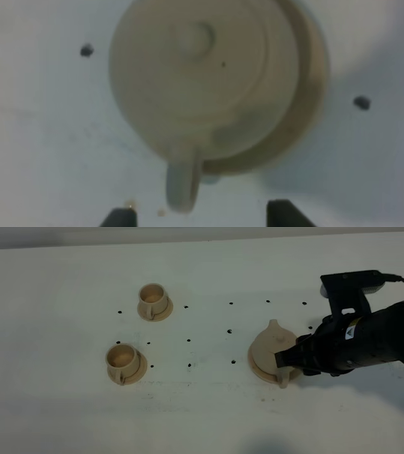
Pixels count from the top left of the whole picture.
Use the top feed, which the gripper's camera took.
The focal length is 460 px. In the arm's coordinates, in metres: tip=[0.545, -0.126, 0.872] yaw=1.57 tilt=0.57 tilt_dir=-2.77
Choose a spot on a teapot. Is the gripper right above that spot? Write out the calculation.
Teapot: at (202, 64)
Spot straight below the gripper: (230, 195)
Offset right in the picture ≈ -0.005 m
Offset up in the picture ≈ 0.055 m
Picture right, in the arm's axes = (cos(yaw), sin(yaw)) = (cos(1.57), sin(1.57)) = (0.001, 1.000)
Picture up, in the arm's axes = (-sin(yaw), cos(yaw)) = (-1.000, 0.001)
Move = offset right × picture right + offset up × picture up = -0.005 × (0.001, 1.000) + 0.055 × (-1.000, 0.001) = (-0.055, -0.005) m
Goal = tip + move = (0.545, -0.126) + (-0.055, -0.005) = (0.490, -0.131) m
Length of the move = √((-0.055)² + (-0.005)²) = 0.055 m
Lined up (within 0.02 m)? 0.055 ≥ 0.02, so no
